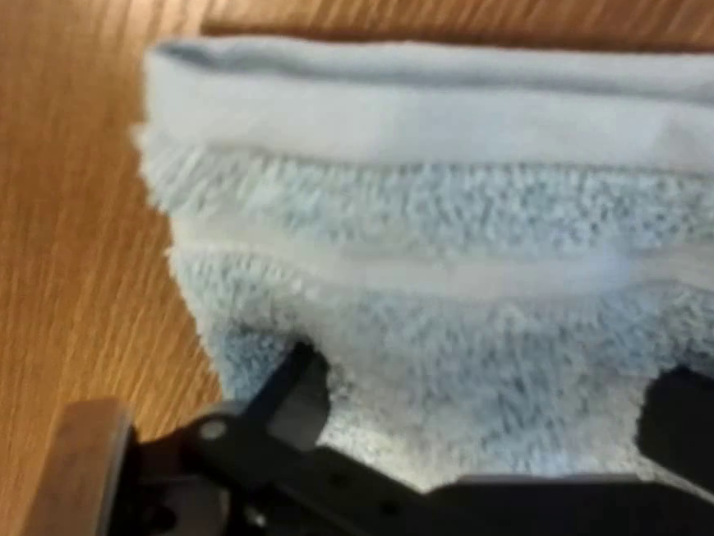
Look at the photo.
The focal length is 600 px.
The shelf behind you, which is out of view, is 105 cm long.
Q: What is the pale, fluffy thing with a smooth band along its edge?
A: A towel
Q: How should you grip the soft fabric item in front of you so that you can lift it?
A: Pinch a fold of the fabric firmly between your fingers and lift it slowly so it doesn't slip out.
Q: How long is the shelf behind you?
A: The shelf behind you is 105 cm long.
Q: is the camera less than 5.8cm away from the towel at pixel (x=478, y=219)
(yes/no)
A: No.
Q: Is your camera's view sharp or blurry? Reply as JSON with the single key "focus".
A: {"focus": "blurry"}
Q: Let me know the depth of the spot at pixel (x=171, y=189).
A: 13cm.
